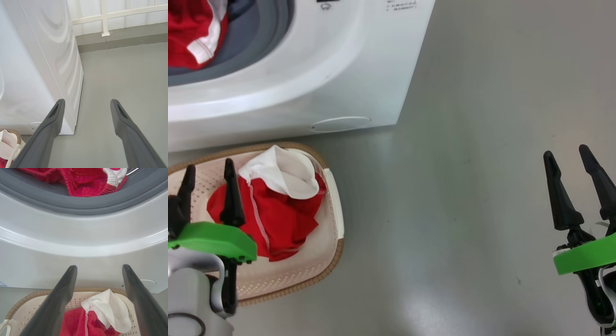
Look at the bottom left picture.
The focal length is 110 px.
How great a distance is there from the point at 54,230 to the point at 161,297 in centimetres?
46.1

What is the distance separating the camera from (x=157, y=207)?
164 millimetres

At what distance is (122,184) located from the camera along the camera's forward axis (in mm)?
162

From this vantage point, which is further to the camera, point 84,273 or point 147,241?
point 84,273

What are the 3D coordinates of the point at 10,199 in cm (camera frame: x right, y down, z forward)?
(-11.0, -8.0, 18.9)

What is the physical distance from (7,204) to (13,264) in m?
0.160

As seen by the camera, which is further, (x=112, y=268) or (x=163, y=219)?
(x=112, y=268)

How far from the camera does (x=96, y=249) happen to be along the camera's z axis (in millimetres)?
238

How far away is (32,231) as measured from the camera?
23.1 cm

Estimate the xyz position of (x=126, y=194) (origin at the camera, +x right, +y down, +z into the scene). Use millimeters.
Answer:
(62, -84, 164)

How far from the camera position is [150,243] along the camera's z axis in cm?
20.8

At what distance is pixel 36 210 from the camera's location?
198 millimetres

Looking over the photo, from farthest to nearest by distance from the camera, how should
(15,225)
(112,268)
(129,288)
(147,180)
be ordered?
(112,268)
(15,225)
(147,180)
(129,288)

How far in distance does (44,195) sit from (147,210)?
0.527 ft

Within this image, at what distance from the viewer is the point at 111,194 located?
0.547 feet

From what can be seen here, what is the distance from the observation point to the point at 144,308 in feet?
0.196

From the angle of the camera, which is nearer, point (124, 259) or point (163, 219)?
point (163, 219)

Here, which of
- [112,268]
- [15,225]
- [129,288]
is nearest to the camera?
[129,288]

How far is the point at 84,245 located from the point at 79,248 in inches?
0.55

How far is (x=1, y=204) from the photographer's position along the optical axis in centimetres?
19.6

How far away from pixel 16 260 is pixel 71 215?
179 mm

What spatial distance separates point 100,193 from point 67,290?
15.0cm

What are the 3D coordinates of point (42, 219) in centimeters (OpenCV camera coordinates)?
(-7.2, -5.6, 21.0)
